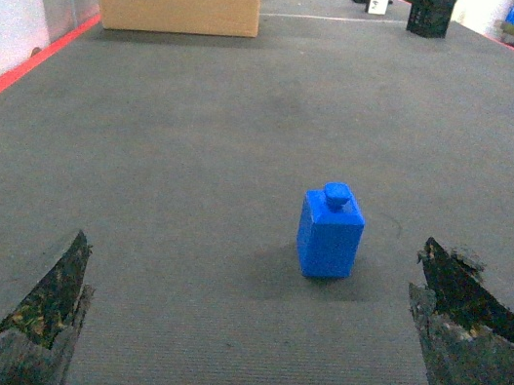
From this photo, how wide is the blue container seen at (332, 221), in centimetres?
5.4 cm
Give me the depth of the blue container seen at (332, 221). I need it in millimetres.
334 mm
